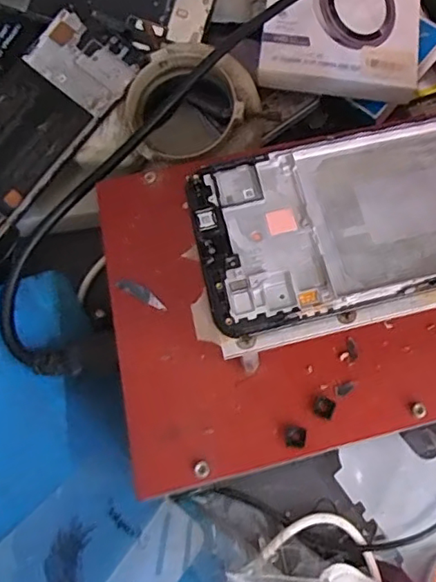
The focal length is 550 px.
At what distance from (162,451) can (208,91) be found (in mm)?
232

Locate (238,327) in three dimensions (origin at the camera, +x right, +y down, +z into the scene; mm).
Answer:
(8, 13, 211)

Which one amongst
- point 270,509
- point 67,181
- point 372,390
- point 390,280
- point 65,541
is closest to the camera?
point 390,280

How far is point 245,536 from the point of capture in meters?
0.310

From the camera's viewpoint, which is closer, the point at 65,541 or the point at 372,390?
the point at 372,390

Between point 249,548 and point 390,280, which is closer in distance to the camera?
point 390,280

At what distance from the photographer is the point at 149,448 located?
0.260m

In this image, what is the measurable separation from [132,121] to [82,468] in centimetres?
20.2

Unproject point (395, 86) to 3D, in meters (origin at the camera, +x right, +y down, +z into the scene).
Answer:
(0.116, -0.134, 0.339)

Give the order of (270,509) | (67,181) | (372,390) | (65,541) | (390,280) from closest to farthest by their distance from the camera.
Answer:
(390,280) < (372,390) < (65,541) < (270,509) < (67,181)

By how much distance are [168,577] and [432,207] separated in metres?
0.219

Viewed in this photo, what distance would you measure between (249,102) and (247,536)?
0.248 m

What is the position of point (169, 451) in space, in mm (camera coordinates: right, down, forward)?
(-20, 69, 258)

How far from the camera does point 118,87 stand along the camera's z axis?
1.125 ft

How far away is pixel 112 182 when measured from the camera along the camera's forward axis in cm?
29.8

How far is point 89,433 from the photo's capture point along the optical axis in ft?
1.044

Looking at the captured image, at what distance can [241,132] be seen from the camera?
0.331 m

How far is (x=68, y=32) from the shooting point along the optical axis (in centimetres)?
35.4

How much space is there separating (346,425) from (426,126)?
0.139 meters

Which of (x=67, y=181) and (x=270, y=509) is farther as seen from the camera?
(x=67, y=181)

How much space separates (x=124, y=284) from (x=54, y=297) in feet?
0.228

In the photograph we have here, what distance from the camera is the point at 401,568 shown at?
0.977 ft

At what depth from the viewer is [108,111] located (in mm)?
344
